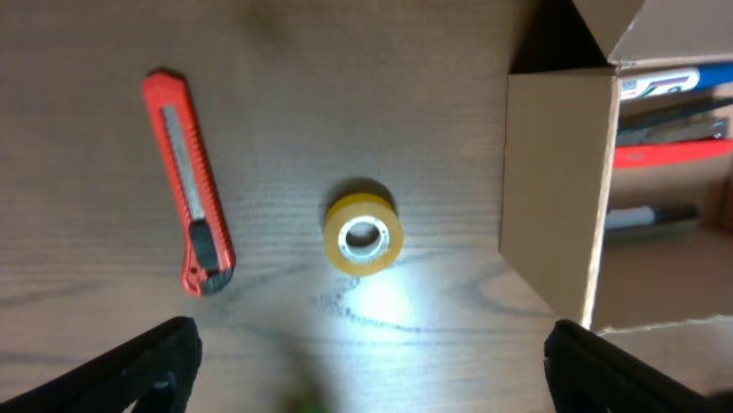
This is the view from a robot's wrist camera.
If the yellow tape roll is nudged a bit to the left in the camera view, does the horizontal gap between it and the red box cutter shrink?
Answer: yes
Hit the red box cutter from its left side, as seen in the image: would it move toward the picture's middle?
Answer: yes
